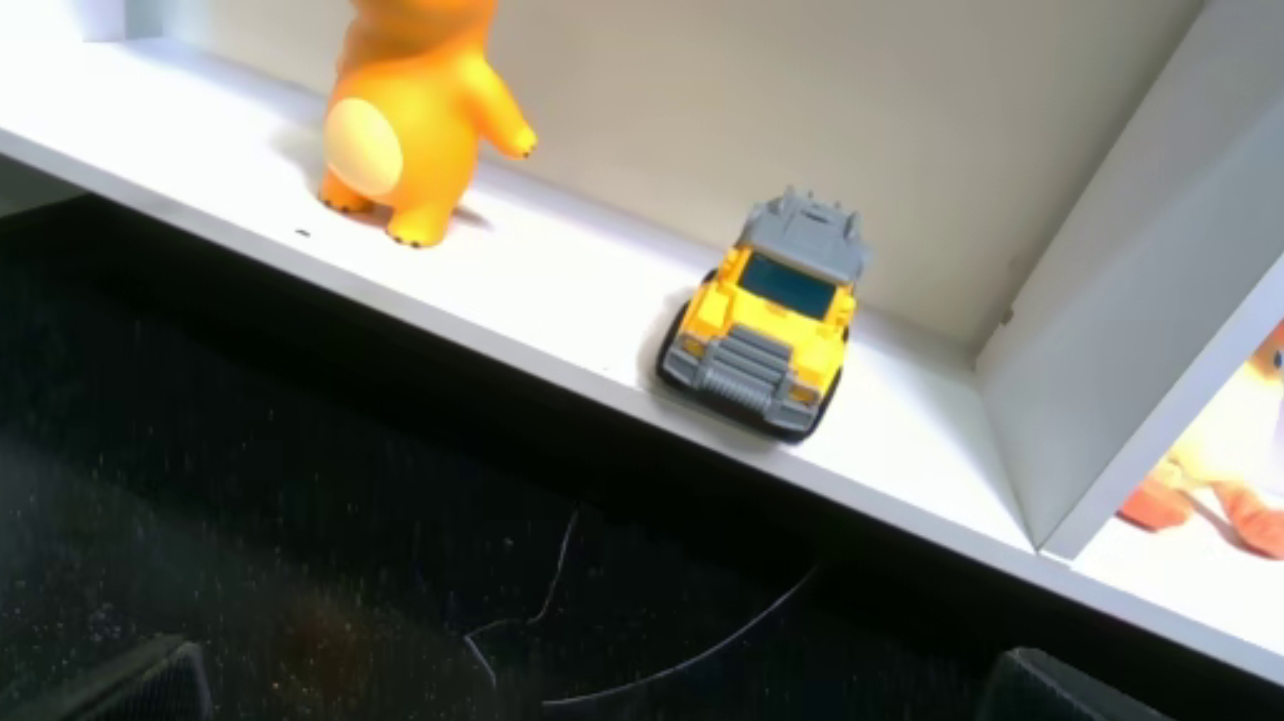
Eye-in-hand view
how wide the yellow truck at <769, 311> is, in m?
I'd estimate 0.054 m.
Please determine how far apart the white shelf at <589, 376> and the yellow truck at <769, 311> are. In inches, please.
~2.8 in
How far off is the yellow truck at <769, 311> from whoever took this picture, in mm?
The yellow truck at <769, 311> sits about 279 mm away.
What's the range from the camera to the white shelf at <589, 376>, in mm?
Looks like 310 mm.
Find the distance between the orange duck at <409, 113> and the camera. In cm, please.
Close to 31.6 cm.
